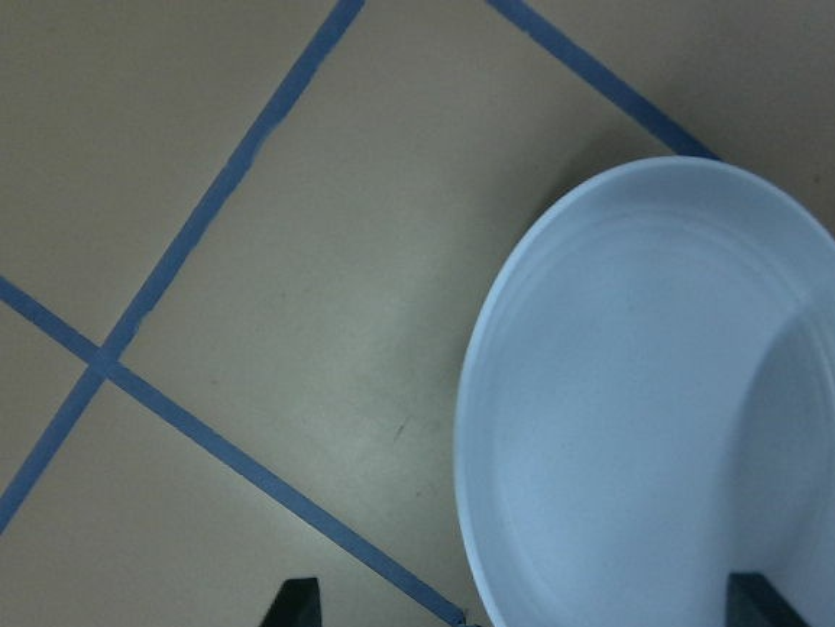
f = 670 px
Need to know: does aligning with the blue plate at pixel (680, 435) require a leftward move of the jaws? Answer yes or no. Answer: No
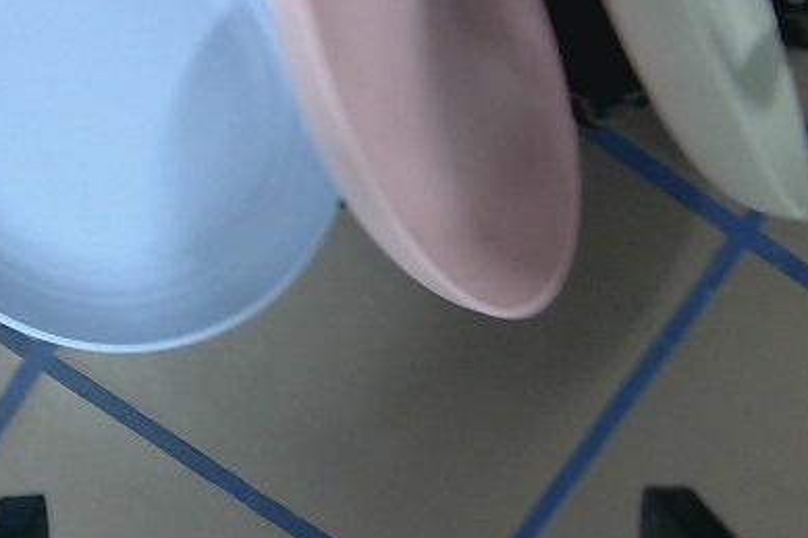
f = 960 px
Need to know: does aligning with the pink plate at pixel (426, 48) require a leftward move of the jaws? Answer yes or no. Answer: No
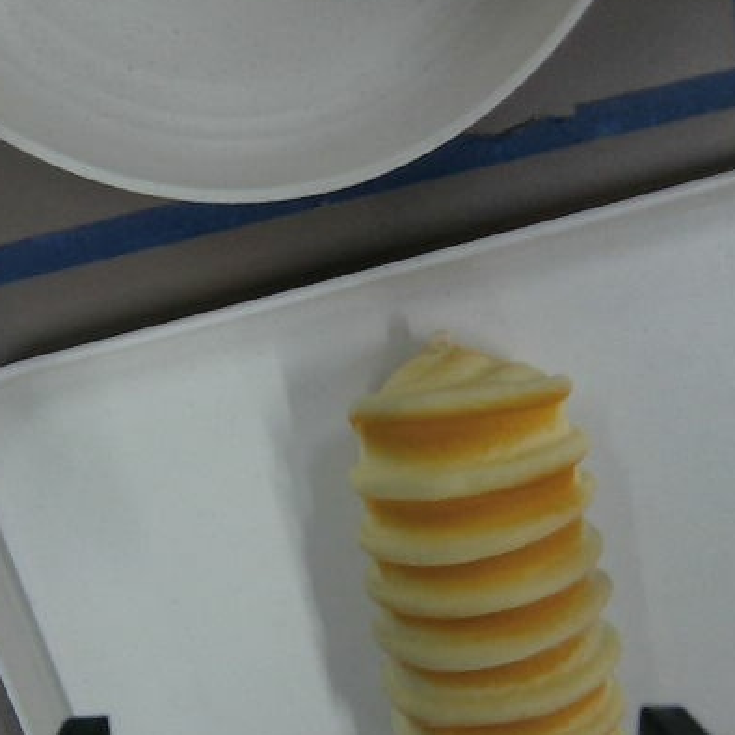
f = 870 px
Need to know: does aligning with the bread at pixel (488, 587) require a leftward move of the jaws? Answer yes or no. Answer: No
